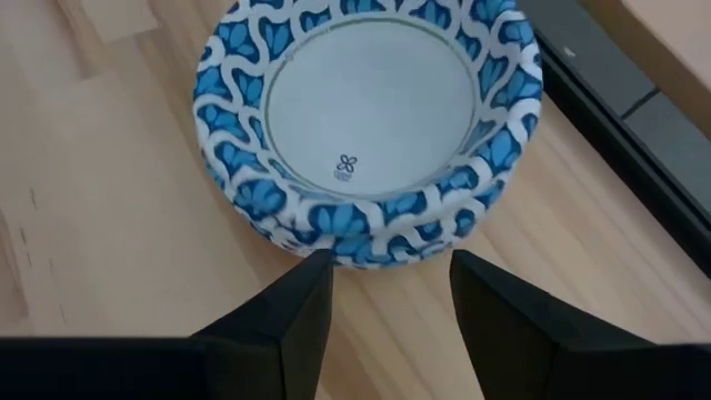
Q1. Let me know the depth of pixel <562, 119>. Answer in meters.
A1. approximately 0.300 m

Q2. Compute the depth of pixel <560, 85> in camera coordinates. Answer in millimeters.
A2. approximately 299 mm

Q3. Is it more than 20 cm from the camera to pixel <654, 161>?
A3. yes

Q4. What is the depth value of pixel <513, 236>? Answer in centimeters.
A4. approximately 25.3 cm

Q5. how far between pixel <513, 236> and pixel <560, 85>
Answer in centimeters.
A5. approximately 14.4 cm

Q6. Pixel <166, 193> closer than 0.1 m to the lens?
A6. no

